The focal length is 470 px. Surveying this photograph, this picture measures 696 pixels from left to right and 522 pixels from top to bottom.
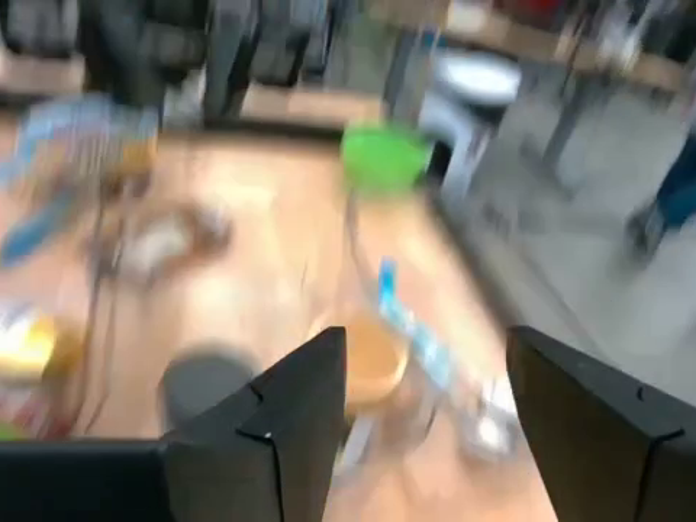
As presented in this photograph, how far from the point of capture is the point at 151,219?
1.547ft

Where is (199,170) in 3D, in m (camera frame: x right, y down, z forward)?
(-0.176, -0.108, 0.571)

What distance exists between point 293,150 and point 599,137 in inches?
144.18

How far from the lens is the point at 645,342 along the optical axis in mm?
1801

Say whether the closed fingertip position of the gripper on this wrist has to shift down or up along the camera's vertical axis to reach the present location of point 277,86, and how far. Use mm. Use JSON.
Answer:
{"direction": "up", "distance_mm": 152}

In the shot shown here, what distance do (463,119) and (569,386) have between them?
2137 millimetres

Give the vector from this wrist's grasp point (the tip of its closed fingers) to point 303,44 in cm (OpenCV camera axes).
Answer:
(-5.1, -18.0, 24.2)

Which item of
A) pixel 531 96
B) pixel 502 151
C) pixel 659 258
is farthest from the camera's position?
pixel 531 96

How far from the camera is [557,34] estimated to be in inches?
88.26

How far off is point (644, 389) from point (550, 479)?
1.02 inches

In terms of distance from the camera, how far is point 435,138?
70.0cm

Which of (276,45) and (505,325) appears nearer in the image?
(276,45)

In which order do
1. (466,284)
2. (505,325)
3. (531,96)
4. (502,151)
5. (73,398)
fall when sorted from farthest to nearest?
(531,96)
(502,151)
(466,284)
(505,325)
(73,398)

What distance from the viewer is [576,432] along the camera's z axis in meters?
0.073

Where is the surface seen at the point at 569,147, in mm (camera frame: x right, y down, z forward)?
(1545, -796, 3159)

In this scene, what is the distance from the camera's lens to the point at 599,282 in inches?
81.47

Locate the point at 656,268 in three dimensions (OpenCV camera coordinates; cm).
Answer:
(156.3, 4.0, 225.5)

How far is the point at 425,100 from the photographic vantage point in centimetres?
217.5

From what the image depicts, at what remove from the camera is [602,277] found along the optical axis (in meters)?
2.106

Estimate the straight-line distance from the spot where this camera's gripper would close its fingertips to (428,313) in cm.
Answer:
36.1

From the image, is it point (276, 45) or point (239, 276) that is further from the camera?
point (239, 276)

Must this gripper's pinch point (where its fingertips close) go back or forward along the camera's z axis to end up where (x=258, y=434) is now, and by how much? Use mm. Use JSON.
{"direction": "back", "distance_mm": 49}

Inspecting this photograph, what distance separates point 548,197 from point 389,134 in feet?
7.416

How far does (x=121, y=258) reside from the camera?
429 mm

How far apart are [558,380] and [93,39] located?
31.8 centimetres

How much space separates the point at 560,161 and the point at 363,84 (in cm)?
139.0

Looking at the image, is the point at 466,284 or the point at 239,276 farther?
the point at 466,284
